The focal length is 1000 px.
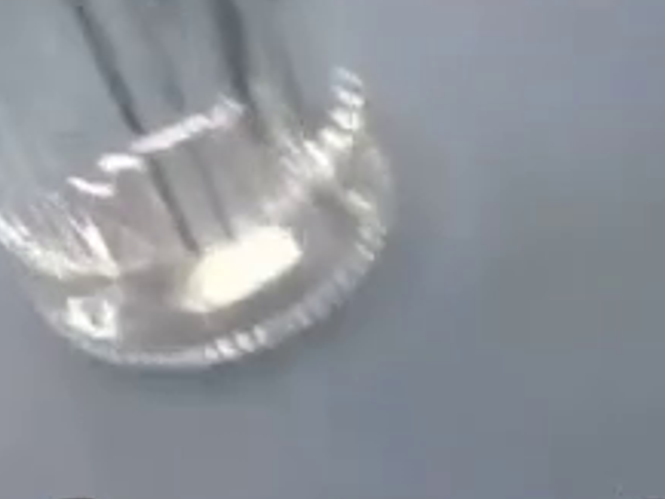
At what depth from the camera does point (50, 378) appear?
0.508ft

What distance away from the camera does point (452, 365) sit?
0.456 feet

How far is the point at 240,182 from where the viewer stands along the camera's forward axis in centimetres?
14.1

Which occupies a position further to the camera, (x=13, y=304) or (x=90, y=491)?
(x=13, y=304)

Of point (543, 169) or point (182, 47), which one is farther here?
point (543, 169)

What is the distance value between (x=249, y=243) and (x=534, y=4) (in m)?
0.085

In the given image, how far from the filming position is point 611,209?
154 mm

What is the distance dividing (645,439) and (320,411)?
4.3 centimetres

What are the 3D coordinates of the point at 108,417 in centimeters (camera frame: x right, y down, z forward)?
(-3.4, 2.5, 14.6)

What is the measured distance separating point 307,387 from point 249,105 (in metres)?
0.040

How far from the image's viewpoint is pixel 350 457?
0.131 metres

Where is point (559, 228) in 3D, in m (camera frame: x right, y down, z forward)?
(0.034, -0.003, 0.153)

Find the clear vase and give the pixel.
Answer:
(191, 240)

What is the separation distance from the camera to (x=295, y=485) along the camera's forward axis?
13.0 cm

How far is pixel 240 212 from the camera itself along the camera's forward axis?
0.143 m

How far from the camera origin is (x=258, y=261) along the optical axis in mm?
146

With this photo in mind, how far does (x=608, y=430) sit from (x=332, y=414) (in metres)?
0.037
